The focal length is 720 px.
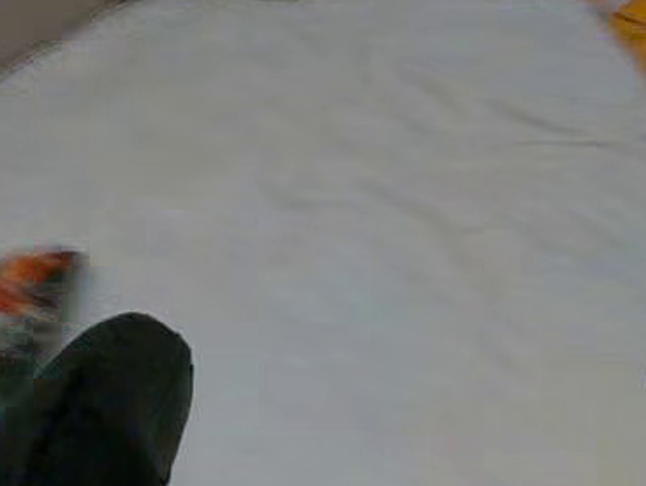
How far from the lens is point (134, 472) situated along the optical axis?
79 millimetres

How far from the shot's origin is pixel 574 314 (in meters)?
0.41

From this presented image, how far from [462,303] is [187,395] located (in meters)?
0.34

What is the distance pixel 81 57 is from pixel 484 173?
1.782ft

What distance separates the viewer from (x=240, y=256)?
0.48 meters

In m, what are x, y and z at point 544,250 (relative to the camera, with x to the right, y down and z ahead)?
(0.146, 0.006, 0.464)

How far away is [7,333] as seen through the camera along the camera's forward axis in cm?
40.4

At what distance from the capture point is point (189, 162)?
61.4 cm

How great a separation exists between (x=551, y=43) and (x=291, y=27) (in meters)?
0.32

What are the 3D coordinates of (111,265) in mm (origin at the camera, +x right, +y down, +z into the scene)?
(-139, 15, 482)

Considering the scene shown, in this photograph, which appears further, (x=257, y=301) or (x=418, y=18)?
(x=418, y=18)

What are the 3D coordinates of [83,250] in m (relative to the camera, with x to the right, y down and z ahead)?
(-0.162, 0.006, 0.499)

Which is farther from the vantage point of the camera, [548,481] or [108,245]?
[108,245]

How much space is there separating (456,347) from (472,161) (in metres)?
0.23

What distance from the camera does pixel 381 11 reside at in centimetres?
96.9

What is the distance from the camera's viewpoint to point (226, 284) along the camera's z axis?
17.90 inches

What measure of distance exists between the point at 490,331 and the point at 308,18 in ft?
2.17

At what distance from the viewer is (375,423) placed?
0.35m

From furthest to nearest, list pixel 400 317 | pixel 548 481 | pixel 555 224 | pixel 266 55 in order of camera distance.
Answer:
1. pixel 266 55
2. pixel 555 224
3. pixel 400 317
4. pixel 548 481

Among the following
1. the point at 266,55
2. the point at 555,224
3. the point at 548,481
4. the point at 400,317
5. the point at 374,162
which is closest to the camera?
the point at 548,481

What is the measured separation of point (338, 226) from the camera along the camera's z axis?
509 millimetres

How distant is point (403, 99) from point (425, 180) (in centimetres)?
17.3

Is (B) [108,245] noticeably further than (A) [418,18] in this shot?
No
